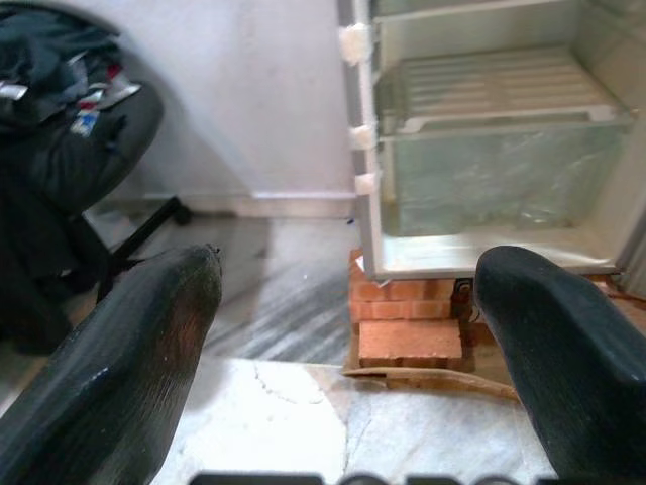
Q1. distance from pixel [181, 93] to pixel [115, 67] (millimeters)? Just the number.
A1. 165

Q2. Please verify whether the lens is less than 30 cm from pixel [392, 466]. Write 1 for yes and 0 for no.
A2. 0

